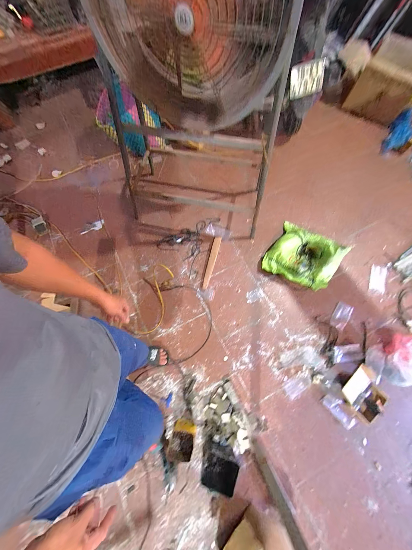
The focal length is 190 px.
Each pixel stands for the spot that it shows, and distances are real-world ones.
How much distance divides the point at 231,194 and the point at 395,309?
1385 mm

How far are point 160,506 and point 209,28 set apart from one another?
197.3 cm

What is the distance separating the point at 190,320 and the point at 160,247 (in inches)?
22.27

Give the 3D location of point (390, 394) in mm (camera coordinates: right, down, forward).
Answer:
(1078, 700, 1119)

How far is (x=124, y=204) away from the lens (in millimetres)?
1472

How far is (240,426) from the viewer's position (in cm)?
101.6

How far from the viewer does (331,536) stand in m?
0.914

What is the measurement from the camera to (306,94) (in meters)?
1.381

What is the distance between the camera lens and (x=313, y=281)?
1256 mm

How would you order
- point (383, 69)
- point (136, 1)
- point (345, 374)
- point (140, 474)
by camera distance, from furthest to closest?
point (383, 69), point (345, 374), point (140, 474), point (136, 1)

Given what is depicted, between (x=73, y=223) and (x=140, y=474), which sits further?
(x=73, y=223)

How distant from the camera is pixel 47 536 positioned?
320 mm

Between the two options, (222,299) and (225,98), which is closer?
(225,98)

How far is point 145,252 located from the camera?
1381 millimetres

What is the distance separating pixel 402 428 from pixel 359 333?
1.725 feet

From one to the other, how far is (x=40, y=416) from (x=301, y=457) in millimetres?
1316

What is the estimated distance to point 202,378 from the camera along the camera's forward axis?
45.05 inches

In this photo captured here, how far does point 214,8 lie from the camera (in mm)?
518

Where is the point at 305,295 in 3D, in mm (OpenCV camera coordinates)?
(667, 139, 1292)

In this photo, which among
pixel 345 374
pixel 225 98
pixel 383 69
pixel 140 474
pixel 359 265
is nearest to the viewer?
pixel 225 98

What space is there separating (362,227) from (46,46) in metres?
2.873

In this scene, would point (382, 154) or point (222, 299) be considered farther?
point (382, 154)

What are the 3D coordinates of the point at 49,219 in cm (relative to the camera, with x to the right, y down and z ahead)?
(-120.0, -42.5, 147.2)
